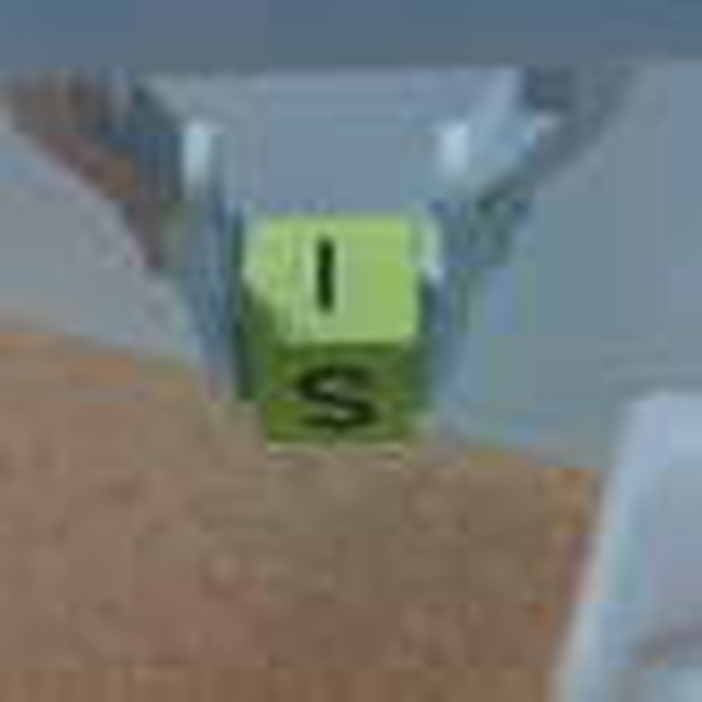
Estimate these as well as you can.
Camera distance of point column 112, row 622? Round it. 40 centimeters.
Camera-to-point column 87, row 522 range? Round it. 45 centimeters.
Point column 580, row 380: less than 30 centimeters from camera? (yes/no) No.
From the camera's point of view, is point column 296, row 204 or point column 229, row 664 farther away? Point column 296, row 204.
What depth does the camera see point column 37, row 363 at? Round it. 56 centimeters.
What's the z-distance of point column 20, row 488 from the camera? Round it. 47 centimeters.
Straight-line distance, point column 87, row 522 to point column 229, row 664? Round it. 11 centimeters.
